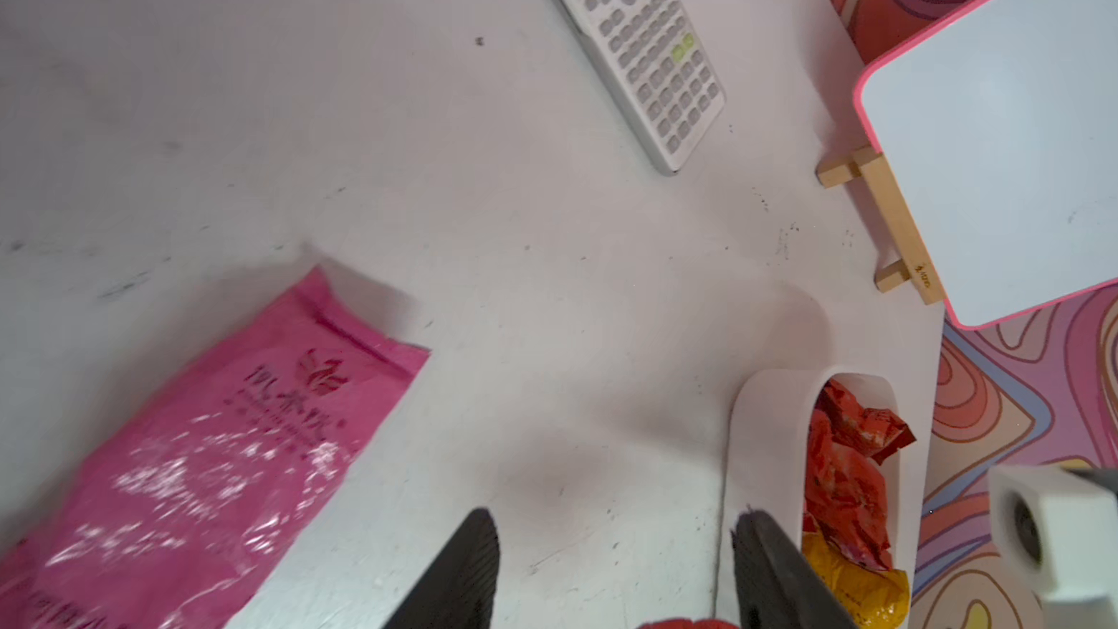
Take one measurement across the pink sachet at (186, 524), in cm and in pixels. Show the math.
Real span ~ 5.9 cm
Opposite edges: (106, 441), (253, 593)
Span in the image = sqrt((253 - 106)**2 + (593 - 441)**2) = 211 px
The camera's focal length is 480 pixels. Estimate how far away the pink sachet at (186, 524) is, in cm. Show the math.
Depth = focal length * real span / span in the image = 480 * 5.9 / 211 = 13.4 cm
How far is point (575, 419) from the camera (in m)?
0.262
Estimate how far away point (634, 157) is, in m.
0.296
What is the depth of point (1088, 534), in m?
0.141
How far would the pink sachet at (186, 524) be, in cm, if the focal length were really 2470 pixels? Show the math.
Depth = focal length * real span / span in the image = 2470 * 5.9 / 211 = 69.1 cm
